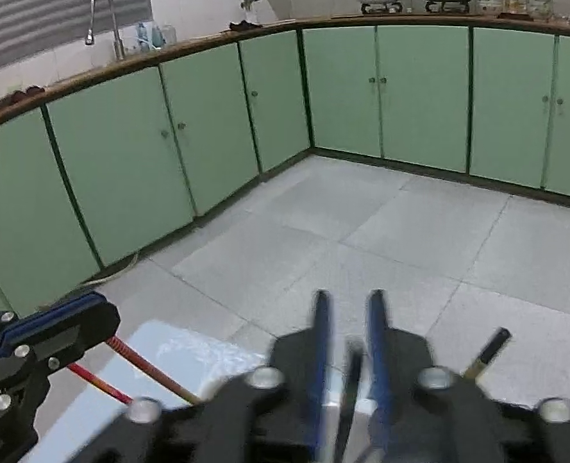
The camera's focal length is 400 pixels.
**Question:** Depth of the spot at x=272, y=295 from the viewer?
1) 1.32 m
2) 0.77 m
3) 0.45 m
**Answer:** 1)

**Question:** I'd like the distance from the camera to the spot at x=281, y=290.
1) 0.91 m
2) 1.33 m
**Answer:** 2)

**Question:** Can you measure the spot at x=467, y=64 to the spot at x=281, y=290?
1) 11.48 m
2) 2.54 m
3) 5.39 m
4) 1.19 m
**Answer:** 4)

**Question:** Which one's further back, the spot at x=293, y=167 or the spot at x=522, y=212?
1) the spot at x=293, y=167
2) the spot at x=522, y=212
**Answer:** 1)

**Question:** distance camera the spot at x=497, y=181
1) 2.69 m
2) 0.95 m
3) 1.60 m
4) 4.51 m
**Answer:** 3)

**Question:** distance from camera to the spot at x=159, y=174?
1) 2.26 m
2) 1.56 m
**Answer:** 2)

